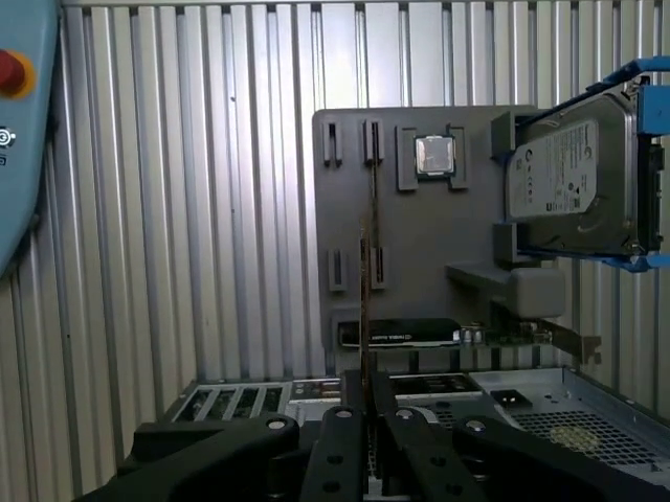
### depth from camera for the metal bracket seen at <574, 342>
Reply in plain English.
The metal bracket seen at <574, 342> sits about 27.3 centimetres away.

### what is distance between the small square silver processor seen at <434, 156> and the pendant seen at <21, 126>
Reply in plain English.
The distance is about 34.0 centimetres.

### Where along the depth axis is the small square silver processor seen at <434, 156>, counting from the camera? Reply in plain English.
Somewhere near 35.6 centimetres.

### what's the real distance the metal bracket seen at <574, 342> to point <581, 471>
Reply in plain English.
~22.0 centimetres

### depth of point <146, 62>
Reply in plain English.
About 36.1 centimetres from the camera.

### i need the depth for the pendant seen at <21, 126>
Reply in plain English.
About 32.9 centimetres from the camera.

